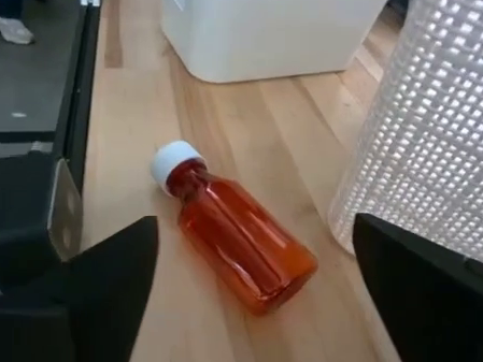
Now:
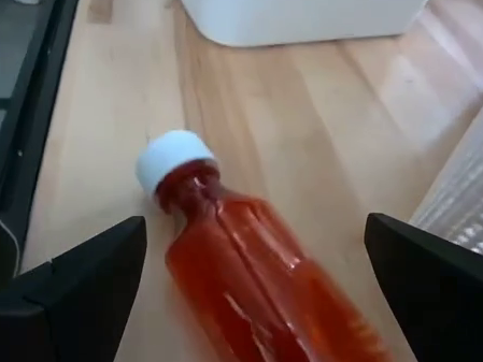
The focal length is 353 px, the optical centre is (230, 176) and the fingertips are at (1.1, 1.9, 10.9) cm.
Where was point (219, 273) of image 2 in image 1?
[211, 225]
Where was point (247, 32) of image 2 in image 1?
[226, 72]
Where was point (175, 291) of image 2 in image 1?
[184, 241]
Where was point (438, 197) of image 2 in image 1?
[345, 180]
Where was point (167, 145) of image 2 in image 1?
[170, 151]
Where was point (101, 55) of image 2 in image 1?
[117, 92]
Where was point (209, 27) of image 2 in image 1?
[196, 69]
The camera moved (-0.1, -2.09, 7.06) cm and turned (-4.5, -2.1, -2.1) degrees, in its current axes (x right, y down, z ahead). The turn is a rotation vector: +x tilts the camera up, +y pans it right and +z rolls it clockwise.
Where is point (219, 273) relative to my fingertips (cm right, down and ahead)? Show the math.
In image 1: (211, 225)
Lens distortion: small
Without the rotation = (211, 225) rotated by (4.5, 2.1, 2.1) degrees = (223, 196)
Parallax in y = 196 - 273 = -77 px
Pixels from centre = 196 - 176 = 20 px
Depth = (focal length · move down - pixels from centre · move ahead) / parallax = (353 · (-2.09) - 20 · 7.06) / (-77) = (-737.77 - 141.2) / (-77) = -878.97 / (-77) = 11.4 cm
Right of the camera = (x - centre x) · depth / focal length = (219 - 230) · 11.4 / 353 = -0.4 cm
Down from the camera = (y - centre y) · depth / focal length = (273 - 176) · 11.4 / 353 = 3.1 cm
Offset = (right, down, depth) - fingertips = (-0.4, 3.1, 11.4) - (1.1, 1.9, 10.9) = (-1.5, 1.2, 0.5) cm
If I closed now, would that point be between the fingertips? maybe
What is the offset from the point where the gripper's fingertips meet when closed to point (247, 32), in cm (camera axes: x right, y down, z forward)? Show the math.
In image 1: (226, 72)
Lens distortion: small
Without the rotation = (226, 72) rotated by (4.5, 2.1, 2.1) degrees = (243, 41)
Parallax in y = 41 - 32 = 9 px, too small to triangulate
Depth ≈ 22.0 cm
Right of the camera = (x - centre x) · depth / focal length = (247 - 230) · 22.0 / 353 = 1.1 cm
Down from the camera = (y - centre y) · depth / focal length = (32 - 176) · 22.0 / 353 = -9.0 cm
Offset = (right, down, depth) - fingertips = (1.1, -9.0, 22.0) - (1.1, 1.9, 10.9) = (0.0, -10.9, 11.1) cm
If I closed now, would that point be between the fingertips? no
